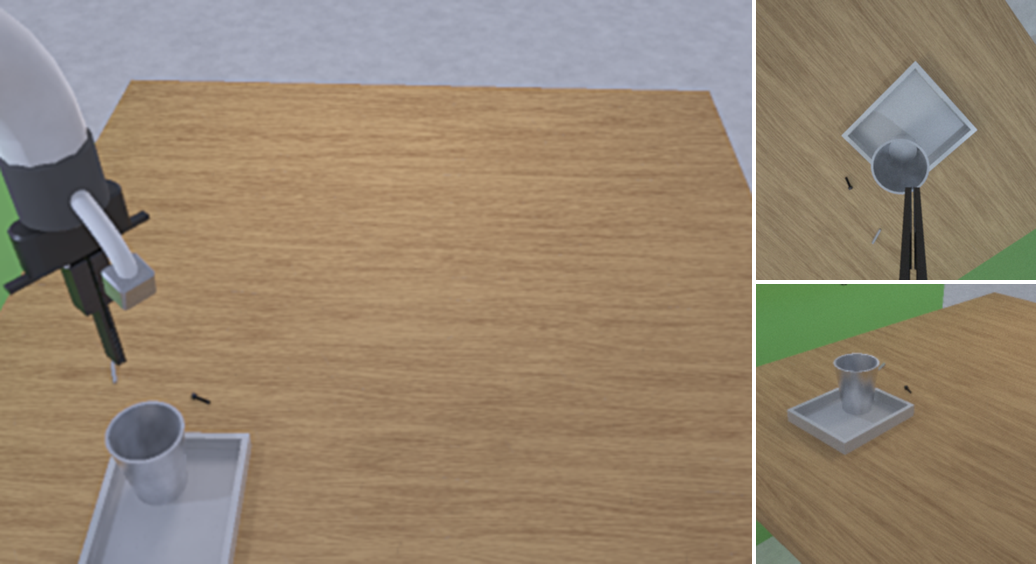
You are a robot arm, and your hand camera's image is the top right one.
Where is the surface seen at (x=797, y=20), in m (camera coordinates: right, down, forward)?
(-0.148, -0.181, 0.321)

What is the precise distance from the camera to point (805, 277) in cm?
43.0

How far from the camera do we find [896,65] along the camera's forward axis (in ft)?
1.06

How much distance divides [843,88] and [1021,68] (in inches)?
11.06

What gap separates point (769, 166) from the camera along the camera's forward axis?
38.0 centimetres

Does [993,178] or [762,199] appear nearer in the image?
[993,178]

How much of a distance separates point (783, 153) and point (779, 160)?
16mm

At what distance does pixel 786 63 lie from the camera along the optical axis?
0.34 m

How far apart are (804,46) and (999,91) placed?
313mm

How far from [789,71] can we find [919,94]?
21.0cm

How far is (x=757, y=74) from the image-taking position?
1.130 feet

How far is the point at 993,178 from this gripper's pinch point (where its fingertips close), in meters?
0.28

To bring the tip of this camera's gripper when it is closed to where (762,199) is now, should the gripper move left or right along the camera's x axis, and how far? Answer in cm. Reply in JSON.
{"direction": "left", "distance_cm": 25.5}

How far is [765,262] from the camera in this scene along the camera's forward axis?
0.43m

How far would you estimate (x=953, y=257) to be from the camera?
15.50 inches

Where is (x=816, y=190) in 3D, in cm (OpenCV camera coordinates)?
(-14.3, 9.1, 38.3)

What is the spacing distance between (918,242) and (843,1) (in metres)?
0.35

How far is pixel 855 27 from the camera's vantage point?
1.038ft

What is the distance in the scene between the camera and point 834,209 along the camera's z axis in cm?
38.9

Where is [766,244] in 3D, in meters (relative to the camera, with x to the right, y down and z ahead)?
(-0.251, 0.204, 0.418)

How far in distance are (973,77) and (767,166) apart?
38.4 centimetres
